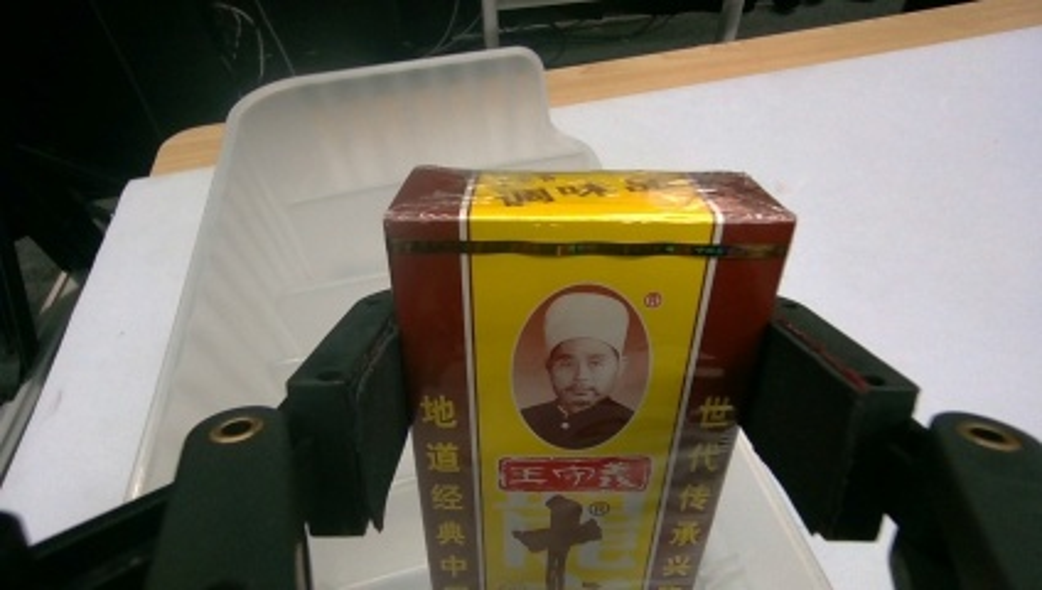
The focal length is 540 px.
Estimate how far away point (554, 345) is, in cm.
8.4
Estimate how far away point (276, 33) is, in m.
1.44
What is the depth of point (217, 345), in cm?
14.5
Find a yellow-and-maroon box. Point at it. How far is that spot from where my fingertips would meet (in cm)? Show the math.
Where the fingertips would meet: at (566, 330), depth ≈ 11.4 cm
Yellow-and-maroon box: at (583, 281), depth ≈ 7.9 cm
Ahead = object depth - fingertip depth = 7.9 - 11.4 = -3.5 cm
Right of the fingertips ≈ 0.0 cm
Down from the fingertips ≈ -1.0 cm
Straight-line distance = √(ahead² + right² + down²) = √((-3.5)² + 0.0² + (-1.0)²) = 3.6 cm
